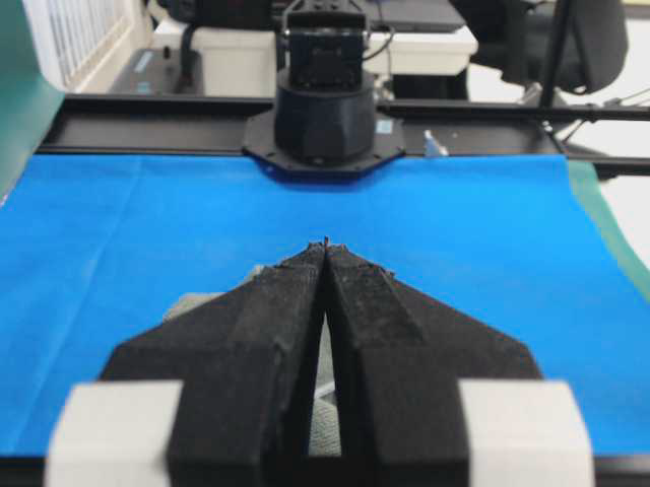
Question: Camera distance of the surface at (452, 109)? Use centimeters. No need to be exact.
Answer: Approximately 98 centimeters

Question: Distance of the surface at (192, 144) from the lens? Use centimeters. No need to be exact.
Answer: Approximately 86 centimeters

Question: Need depth of the surface at (636, 385) from the camera. Use centimeters. No need to be exact.
Answer: Approximately 51 centimeters

Question: Which is farther from the spot the photo was taken from, the surface at (578, 273) or the surface at (463, 202)?
Answer: The surface at (463, 202)

